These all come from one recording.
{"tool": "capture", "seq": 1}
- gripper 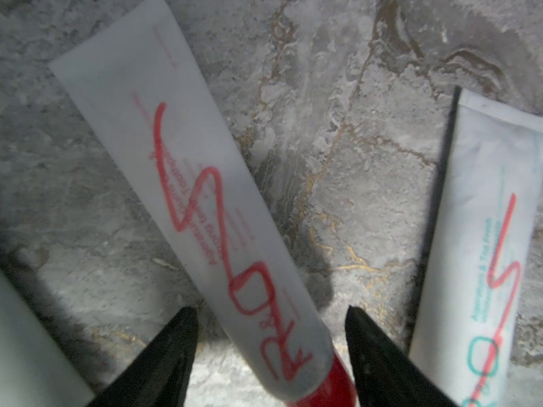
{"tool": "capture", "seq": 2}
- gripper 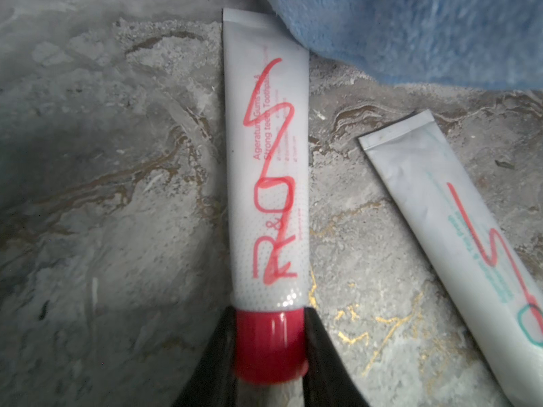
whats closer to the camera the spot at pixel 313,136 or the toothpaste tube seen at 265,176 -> The toothpaste tube seen at 265,176
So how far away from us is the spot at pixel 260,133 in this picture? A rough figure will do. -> 0.10 m
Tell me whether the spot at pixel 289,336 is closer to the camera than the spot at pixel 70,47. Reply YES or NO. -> YES
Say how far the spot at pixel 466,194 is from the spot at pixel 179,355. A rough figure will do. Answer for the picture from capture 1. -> 0.13 m
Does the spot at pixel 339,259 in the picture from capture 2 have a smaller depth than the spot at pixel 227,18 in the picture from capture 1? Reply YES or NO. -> NO
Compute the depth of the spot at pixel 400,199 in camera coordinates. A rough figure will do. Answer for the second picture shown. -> 0.12 m
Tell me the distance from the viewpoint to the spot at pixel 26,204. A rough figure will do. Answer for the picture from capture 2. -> 0.10 m
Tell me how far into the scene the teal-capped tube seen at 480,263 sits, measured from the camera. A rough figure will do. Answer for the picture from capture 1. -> 0.09 m
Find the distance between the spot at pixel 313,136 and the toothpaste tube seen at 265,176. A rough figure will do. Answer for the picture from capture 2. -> 0.04 m
